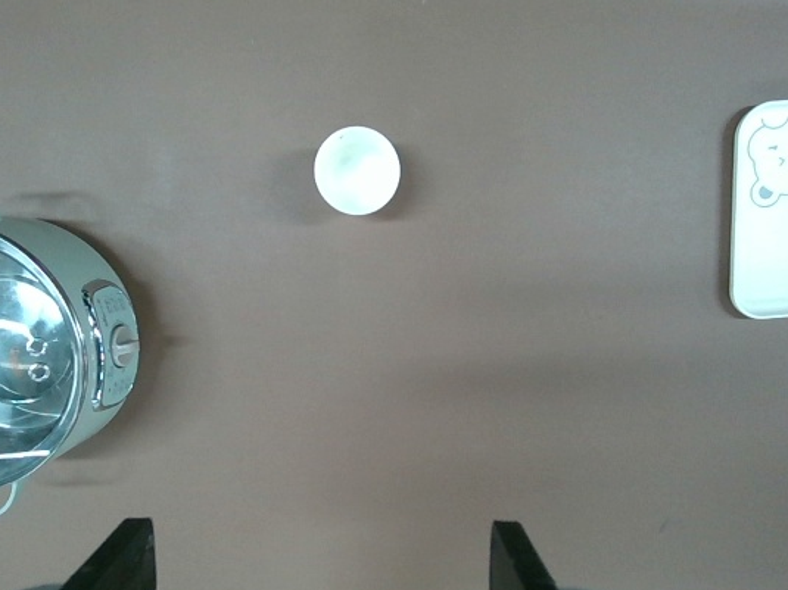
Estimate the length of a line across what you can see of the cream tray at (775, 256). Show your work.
Real size ≈ 22.3 cm
Opposite edges: (776, 100), (776, 318)
Size in pixels = 318 - 100 = 218 px
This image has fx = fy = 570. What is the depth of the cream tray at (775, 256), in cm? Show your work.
Distance = focal length × real size / size in pixels = 570 × 22.3 / 218 = 58.3 cm
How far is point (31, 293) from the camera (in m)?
0.549
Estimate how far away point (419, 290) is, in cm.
61.1
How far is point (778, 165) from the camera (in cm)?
58.5
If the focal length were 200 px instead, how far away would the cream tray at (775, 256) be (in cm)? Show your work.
Distance = focal length × real size / size in pixels = 200 × 22.3 / 218 = 20.5 cm
